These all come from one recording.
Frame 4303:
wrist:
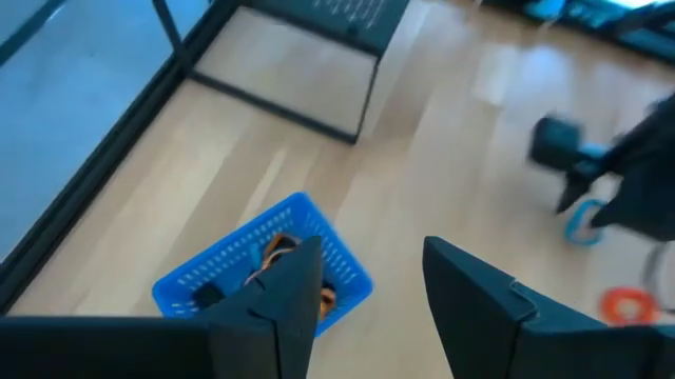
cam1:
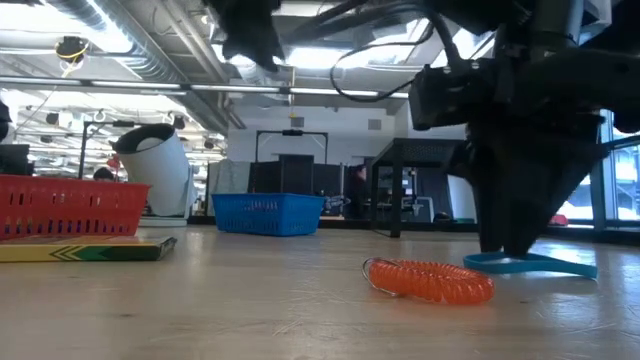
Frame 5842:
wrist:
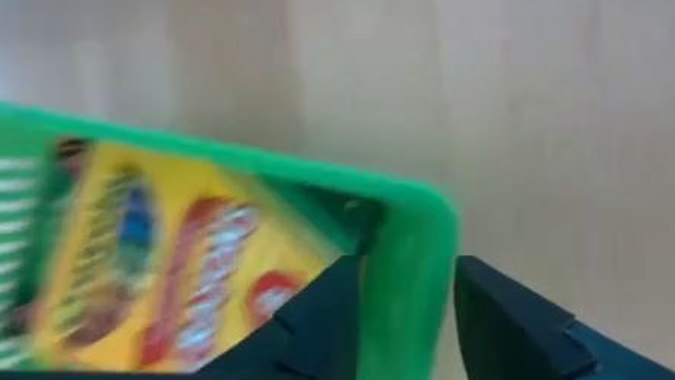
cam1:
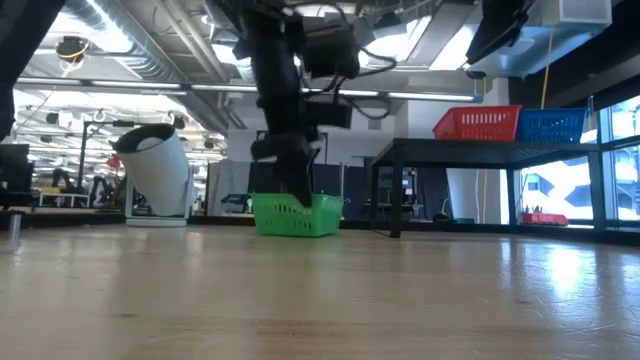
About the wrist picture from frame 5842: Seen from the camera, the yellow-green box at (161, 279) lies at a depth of 145 mm.
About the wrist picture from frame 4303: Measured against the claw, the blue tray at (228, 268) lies left.
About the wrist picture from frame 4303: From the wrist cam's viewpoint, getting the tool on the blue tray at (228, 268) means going down.
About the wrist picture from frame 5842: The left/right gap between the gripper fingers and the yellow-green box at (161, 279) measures 70 mm to the left.
